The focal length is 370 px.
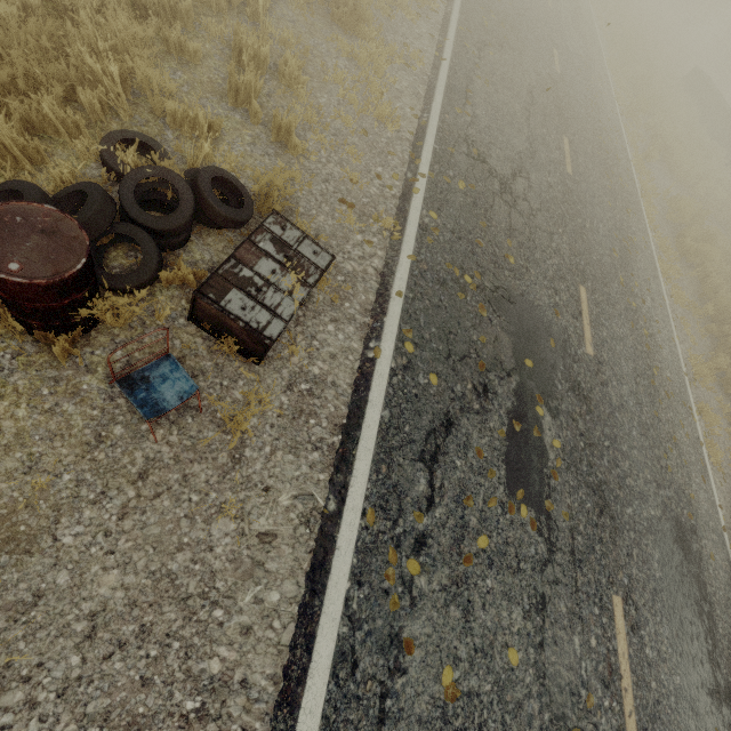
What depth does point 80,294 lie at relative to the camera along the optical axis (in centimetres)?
251

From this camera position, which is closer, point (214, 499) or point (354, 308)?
point (214, 499)

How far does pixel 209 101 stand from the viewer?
14.5ft

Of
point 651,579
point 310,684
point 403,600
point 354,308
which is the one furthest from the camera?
point 651,579

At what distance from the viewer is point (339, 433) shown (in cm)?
368

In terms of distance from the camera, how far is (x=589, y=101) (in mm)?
11523

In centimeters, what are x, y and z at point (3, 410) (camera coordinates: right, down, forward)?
(-253, 32, 256)

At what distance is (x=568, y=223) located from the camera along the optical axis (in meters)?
7.49

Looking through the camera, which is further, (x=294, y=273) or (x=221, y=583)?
(x=294, y=273)

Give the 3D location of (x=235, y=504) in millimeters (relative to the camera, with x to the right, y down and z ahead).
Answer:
(-1083, 1159, 3053)

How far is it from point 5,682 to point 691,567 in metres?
7.83

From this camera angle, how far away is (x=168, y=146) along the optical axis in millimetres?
3936

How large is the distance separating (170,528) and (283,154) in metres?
4.41

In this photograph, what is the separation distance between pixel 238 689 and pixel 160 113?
5416 mm

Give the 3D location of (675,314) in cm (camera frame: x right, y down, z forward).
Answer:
(783, -128, 923)

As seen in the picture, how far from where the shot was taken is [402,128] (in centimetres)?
620

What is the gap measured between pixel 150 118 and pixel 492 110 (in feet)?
22.6

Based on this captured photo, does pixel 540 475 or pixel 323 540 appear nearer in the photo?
pixel 323 540

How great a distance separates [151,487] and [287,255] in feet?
7.52

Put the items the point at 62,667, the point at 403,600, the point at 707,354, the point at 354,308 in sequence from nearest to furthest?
1. the point at 62,667
2. the point at 403,600
3. the point at 354,308
4. the point at 707,354

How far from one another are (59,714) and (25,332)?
2.53m

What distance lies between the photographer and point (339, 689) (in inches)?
110

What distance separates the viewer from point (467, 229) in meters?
5.76
